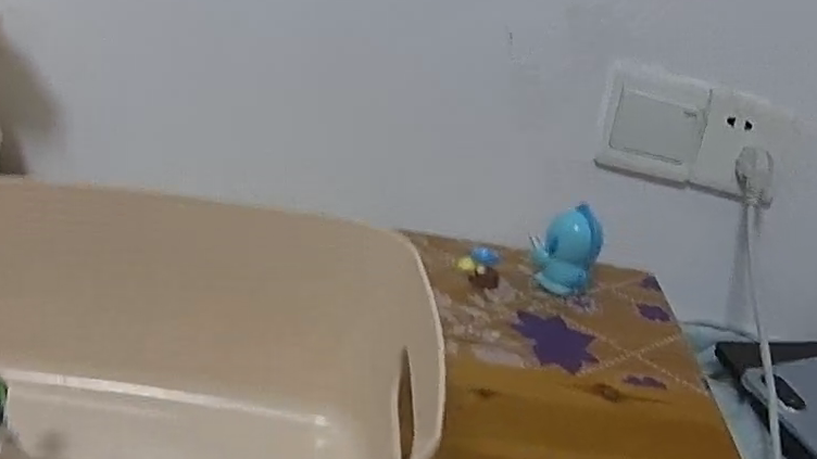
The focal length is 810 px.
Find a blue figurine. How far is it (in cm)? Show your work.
Position in the image: (567, 249)
Endpoints: (552, 220), (586, 288)
Span in the image = sqrt((586 - 552)^2 + (288 - 220)^2) = 76 px
Real span ≈ 6.0 cm
Distance from the camera = focal length * real span / span in the image = 810 * 6.0 / 76 = 63.9 cm
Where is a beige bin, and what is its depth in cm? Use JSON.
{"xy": [229, 381], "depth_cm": 42.8}
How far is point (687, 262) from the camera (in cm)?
67.9
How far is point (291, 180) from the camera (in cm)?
68.3
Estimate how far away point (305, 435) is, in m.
0.42
